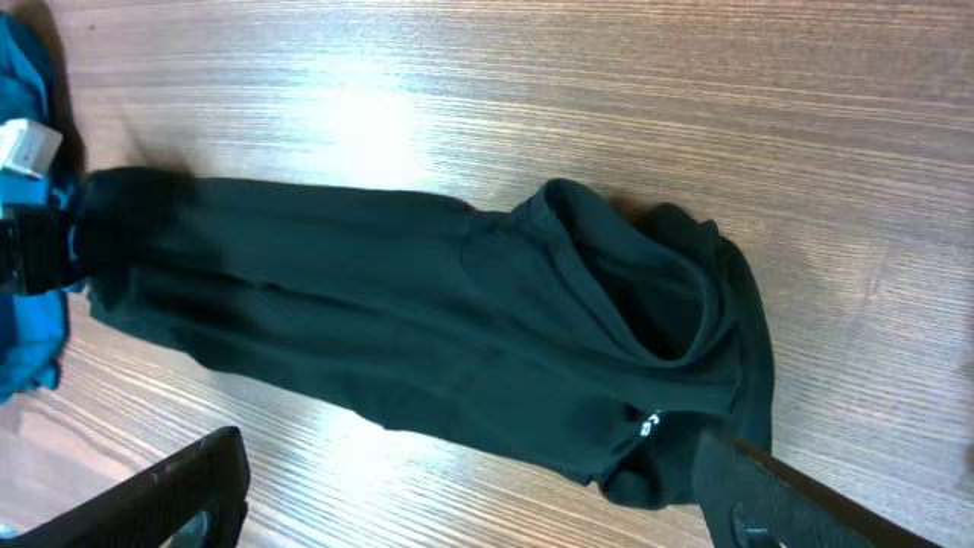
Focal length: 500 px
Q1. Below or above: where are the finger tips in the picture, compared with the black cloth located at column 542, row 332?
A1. In the picture, the finger tips are below the black cloth located at column 542, row 332.

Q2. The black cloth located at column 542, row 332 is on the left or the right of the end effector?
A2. Pretty sure it's right.

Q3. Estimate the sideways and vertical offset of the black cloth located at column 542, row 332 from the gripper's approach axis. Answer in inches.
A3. It's 1.4 inches to the right and 3.5 inches down.

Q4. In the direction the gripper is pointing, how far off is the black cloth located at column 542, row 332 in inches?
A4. About 7.6 inches along the axis.

